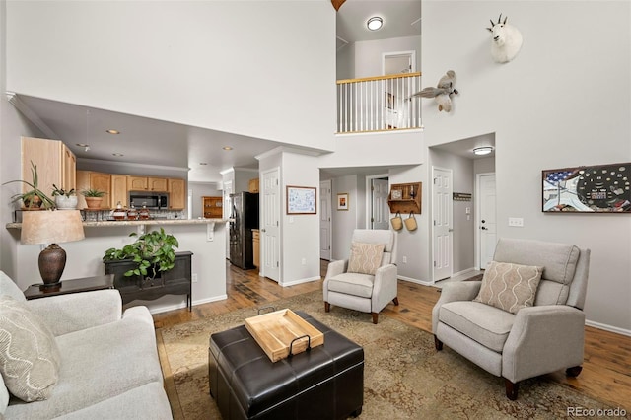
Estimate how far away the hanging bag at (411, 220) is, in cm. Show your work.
Opposite edges: (410, 213), (416, 230)
Real size ≈ 31.9 cm
Size in pixels = √((416 − 410)² + (230 − 213)²) = 18 px
Focal length ≈ 260 px
Depth = focal length × real size ÷ size in pixels = 260 × 31.9 ÷ 18 = 460.8 cm
